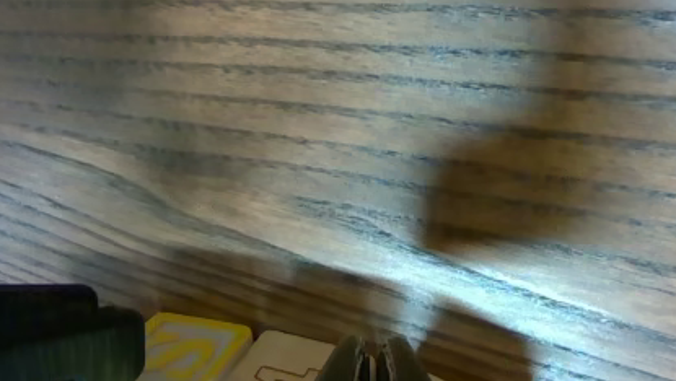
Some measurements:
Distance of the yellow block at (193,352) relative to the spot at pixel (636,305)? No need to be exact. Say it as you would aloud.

ten centimetres

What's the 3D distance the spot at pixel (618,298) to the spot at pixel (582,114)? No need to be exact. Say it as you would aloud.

four centimetres

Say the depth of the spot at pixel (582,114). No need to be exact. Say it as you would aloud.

nine centimetres

